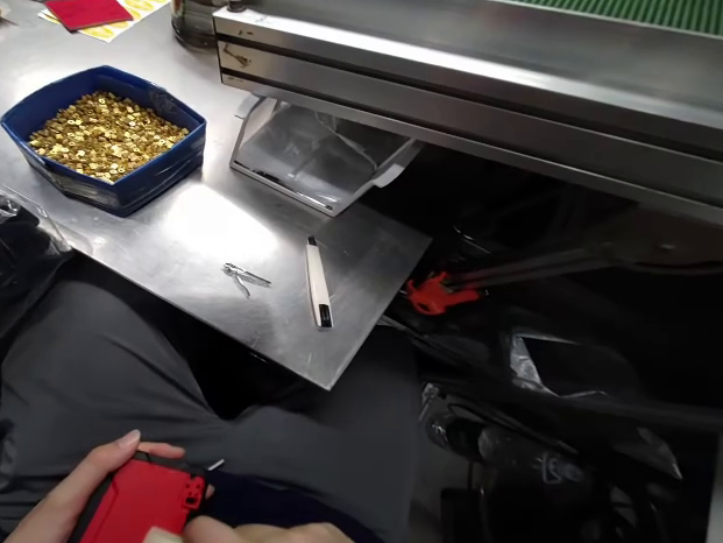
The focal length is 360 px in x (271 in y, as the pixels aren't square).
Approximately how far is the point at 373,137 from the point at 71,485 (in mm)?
554

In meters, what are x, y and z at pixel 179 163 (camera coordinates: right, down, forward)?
(-0.197, -0.158, 0.351)

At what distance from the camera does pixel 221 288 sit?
0.38 meters

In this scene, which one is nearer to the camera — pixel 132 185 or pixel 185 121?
pixel 132 185

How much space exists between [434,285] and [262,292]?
0.27m

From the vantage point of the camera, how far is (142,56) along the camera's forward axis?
41.0 cm

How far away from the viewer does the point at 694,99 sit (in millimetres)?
288

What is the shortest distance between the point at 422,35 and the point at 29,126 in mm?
382

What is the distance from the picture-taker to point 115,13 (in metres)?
0.40

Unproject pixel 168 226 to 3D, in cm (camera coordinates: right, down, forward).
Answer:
(-22.1, -6.7, 37.4)

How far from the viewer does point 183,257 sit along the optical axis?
1.207 feet

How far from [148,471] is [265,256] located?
0.28 m

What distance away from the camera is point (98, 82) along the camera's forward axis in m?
0.31

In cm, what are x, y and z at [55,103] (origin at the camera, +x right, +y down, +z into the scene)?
(-31.6, -23.5, 28.8)

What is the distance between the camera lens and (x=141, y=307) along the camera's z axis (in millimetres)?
367

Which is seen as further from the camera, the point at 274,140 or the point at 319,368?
the point at 274,140

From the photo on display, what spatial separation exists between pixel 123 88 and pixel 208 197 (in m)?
0.19

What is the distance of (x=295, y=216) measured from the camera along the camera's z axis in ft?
1.49

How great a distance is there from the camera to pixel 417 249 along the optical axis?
514 millimetres

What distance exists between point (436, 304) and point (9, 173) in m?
0.58
